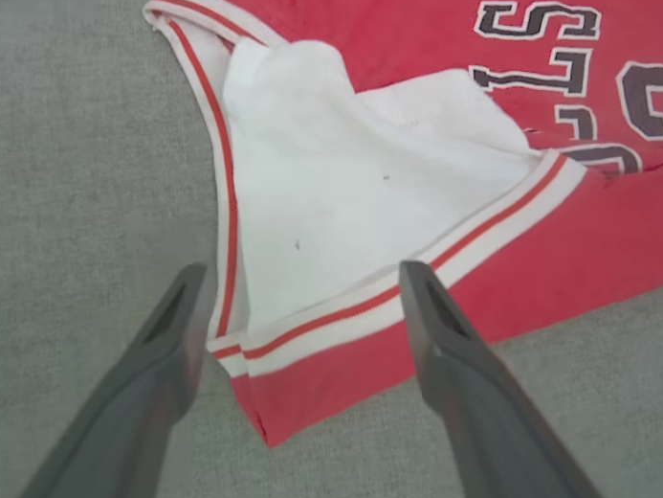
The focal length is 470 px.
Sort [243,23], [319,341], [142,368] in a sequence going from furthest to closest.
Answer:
[243,23] > [319,341] > [142,368]

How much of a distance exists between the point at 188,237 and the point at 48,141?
74 mm

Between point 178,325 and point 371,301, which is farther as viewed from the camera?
point 371,301

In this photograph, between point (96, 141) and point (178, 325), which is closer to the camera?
point (178, 325)

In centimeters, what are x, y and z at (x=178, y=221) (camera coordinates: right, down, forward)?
(-6.3, -1.1, 19.3)

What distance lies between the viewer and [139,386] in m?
0.073

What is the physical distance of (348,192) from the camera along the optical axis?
190mm

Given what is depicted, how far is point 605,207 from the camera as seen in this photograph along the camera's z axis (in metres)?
0.195

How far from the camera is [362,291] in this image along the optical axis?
0.173m

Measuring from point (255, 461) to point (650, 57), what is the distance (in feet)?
0.894

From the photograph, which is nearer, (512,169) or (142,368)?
(142,368)

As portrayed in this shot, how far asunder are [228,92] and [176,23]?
54 millimetres

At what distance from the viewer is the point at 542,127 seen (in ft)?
0.723

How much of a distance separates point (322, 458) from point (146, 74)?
18.0 centimetres

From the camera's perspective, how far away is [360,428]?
7.57 inches

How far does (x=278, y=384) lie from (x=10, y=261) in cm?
11.8

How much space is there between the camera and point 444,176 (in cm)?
18.9

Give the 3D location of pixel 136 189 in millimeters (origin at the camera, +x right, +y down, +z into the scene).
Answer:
(-82, -25, 193)

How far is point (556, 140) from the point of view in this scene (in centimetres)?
21.3

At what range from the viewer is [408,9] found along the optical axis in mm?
223

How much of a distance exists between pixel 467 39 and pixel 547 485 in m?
0.215

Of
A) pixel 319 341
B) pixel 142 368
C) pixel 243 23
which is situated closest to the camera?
pixel 142 368

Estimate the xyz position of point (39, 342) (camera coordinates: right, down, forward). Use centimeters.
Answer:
(-11.3, 3.6, 17.8)
